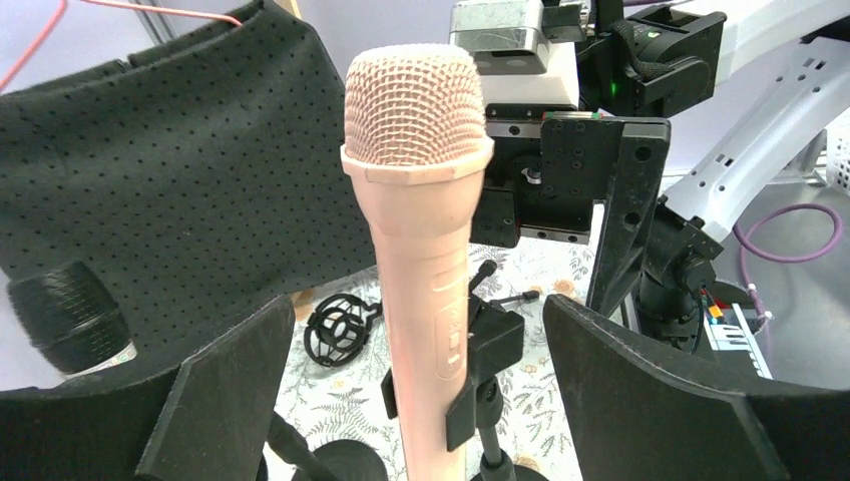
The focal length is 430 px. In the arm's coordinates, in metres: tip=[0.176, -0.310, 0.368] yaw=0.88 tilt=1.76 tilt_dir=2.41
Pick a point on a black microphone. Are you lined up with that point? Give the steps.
Black microphone: at (69, 315)
Spot straight below the gripper: (442, 366)
Error right in the picture ≈ -0.213 m
Error up in the picture ≈ 0.060 m
Picture right, in the arm's axes = (cos(yaw), sin(yaw)) = (cos(0.88), sin(0.88)) = (0.637, 0.771)
Picture up, in the arm's axes = (-sin(yaw), cos(yaw)) = (-0.771, 0.637)
Move = error right · picture right + error up · picture up = -0.213 · (0.637, 0.771) + 0.060 · (-0.771, 0.637) = (-0.182, -0.126) m
Target = tip + move = (0.176, -0.310) + (-0.182, -0.126) = (-0.006, -0.436) m
Distance to move = √((-0.182)² + (-0.126)²) = 0.221 m
Lined up (within 0.02 m)? 0.221 ≥ 0.02, so no
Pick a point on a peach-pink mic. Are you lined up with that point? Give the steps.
Peach-pink mic: at (417, 149)
Spot straight below the gripper: (442, 366)
Error right in the picture ≈ 0.011 m (measured in the arm's xy plane; from this camera angle, the point appears left of the landing spot)
Error up in the picture ≈ 0.008 m
Picture right, in the arm's axes = (cos(yaw), sin(yaw)) = (cos(0.88), sin(0.88)) = (0.637, 0.771)
Picture up, in the arm's axes = (-sin(yaw), cos(yaw)) = (-0.771, 0.637)
Move = error right · picture right + error up · picture up = 0.011 · (0.637, 0.771) + 0.008 · (-0.771, 0.637) = (0.001, 0.014) m
Target = tip + move = (0.176, -0.310) + (0.001, 0.014) = (0.177, -0.296) m
Distance to move = √(0.001² + 0.014²) = 0.014 m
Lined up (within 0.02 m)? 0.014 < 0.02, so yes
